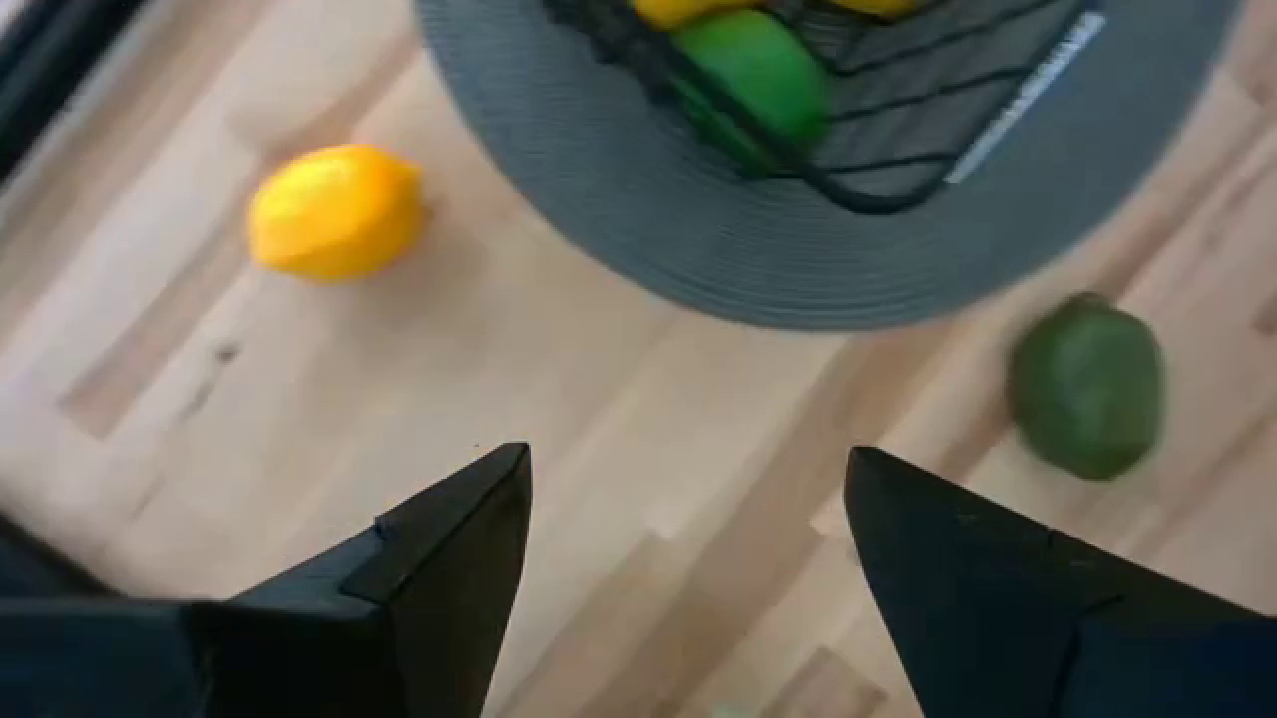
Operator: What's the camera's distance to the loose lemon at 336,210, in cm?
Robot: 23.7
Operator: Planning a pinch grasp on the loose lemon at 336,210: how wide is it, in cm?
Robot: 6.6
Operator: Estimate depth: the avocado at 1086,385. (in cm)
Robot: 25.8
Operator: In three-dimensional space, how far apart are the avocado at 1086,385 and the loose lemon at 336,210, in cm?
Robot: 30.0
